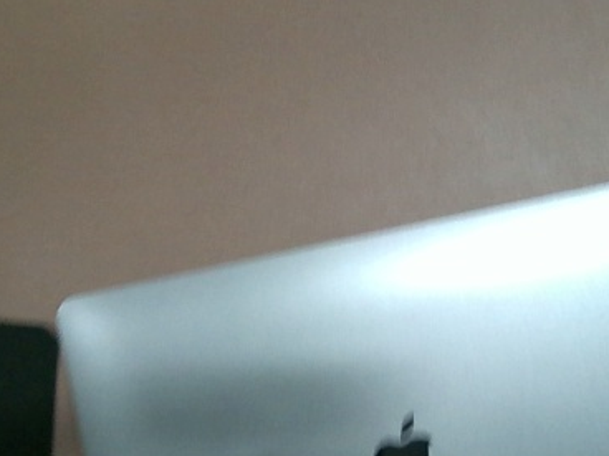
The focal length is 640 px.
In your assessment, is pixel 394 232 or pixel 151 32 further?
pixel 151 32

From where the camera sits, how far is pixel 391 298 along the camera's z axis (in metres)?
0.301

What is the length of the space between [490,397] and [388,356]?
0.167 feet

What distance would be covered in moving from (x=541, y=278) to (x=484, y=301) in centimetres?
2.8

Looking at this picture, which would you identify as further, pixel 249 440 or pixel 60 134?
pixel 60 134

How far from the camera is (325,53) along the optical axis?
319 mm

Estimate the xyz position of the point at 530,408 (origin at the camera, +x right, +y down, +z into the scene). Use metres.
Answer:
(0.104, 0.084, 0.291)

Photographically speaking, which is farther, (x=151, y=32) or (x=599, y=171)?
(x=151, y=32)

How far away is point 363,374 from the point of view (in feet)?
0.976

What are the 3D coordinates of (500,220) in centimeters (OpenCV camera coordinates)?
(9.1, -0.3, 30.2)

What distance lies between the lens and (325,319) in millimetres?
301

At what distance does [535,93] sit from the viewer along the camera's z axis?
31.0 centimetres

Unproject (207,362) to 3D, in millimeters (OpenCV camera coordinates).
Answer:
(-47, 65, 302)

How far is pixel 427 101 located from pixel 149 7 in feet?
0.474

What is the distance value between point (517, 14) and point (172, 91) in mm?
168

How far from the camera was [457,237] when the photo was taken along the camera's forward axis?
0.993 ft

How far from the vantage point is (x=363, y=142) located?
31.4 centimetres

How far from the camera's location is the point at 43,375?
0.313m

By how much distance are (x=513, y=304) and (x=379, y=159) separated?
0.093 m

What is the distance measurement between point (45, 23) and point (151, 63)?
0.195 feet

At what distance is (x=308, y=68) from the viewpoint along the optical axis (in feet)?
1.046
